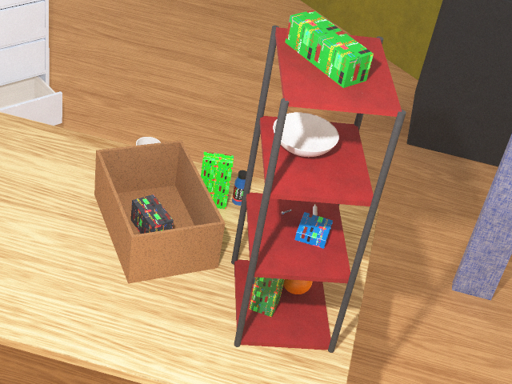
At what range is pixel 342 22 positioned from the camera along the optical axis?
16.459 feet

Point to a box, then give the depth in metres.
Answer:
(150, 215), 2.518 metres

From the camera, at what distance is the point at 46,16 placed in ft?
11.462

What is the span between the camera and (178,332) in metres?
2.307

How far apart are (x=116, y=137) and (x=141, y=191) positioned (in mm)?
1291

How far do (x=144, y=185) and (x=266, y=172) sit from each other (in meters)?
0.763

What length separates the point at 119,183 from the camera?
105.15 inches

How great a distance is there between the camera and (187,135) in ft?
13.248

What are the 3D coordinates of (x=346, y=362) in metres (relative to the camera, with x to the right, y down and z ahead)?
(0.235, 0.443, 2.310)

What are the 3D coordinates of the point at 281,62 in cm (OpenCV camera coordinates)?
(5.5, -28.4, 194.3)

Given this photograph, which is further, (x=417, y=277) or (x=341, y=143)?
(x=417, y=277)

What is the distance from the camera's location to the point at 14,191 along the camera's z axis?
2.636 meters

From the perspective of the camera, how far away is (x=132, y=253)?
234.5cm

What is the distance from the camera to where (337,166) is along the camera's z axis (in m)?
2.097

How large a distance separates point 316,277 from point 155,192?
2.461 ft

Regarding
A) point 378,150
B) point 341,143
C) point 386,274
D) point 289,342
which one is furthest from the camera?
point 378,150

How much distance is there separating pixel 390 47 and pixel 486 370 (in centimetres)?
213.7

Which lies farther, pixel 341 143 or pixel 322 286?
pixel 322 286
